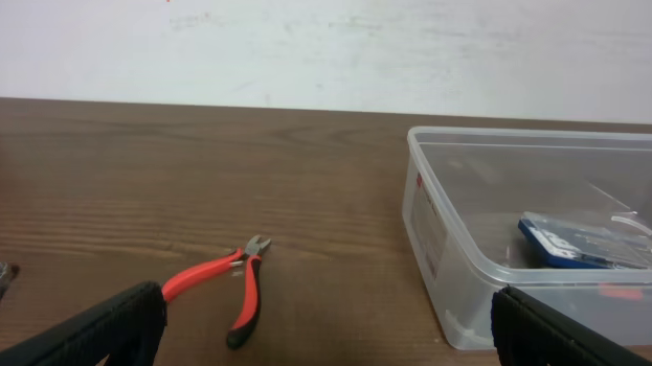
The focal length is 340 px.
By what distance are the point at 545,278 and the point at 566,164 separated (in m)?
0.243

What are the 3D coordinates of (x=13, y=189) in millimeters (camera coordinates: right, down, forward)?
(-339, 7, 370)

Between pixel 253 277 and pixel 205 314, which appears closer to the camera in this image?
pixel 205 314

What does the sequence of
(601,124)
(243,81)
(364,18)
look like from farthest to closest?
1. (601,124)
2. (243,81)
3. (364,18)

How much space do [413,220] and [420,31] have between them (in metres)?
0.346

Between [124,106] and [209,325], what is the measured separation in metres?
0.460

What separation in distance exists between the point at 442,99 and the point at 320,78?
21.6cm

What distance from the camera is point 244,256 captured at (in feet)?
1.008

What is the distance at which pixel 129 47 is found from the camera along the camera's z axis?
529mm

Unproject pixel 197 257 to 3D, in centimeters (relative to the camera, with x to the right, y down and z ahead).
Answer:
(-11.6, 6.7, 30.7)

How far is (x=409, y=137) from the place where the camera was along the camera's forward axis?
1.018 ft

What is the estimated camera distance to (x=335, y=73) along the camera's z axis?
561 millimetres

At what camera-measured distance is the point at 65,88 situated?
1.842ft

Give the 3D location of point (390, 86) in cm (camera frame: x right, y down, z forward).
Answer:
(11.0, -16.4, 57.5)

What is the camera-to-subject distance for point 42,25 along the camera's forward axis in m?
0.510

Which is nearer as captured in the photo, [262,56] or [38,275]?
[38,275]

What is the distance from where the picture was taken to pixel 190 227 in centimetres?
33.9

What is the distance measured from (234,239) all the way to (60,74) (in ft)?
1.533

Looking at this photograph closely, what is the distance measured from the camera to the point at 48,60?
1.758 feet

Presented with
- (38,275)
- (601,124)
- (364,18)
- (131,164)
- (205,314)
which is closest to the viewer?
(205,314)

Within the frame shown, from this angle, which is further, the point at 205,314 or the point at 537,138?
the point at 537,138

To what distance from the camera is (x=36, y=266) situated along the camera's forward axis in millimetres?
289

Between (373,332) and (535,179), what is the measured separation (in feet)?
0.844
